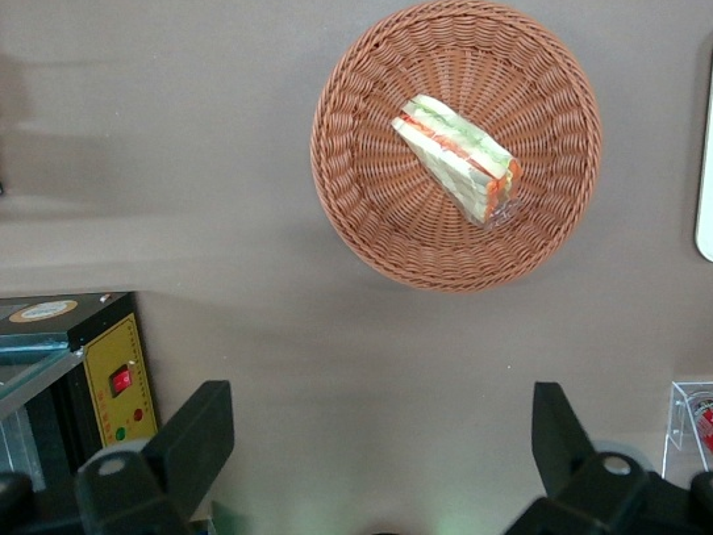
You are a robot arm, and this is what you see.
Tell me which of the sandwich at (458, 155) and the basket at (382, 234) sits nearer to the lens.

Looks like the sandwich.

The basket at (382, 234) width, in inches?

I'd put it at 11.5 in.

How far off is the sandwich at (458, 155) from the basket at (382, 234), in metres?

About 0.145 m.

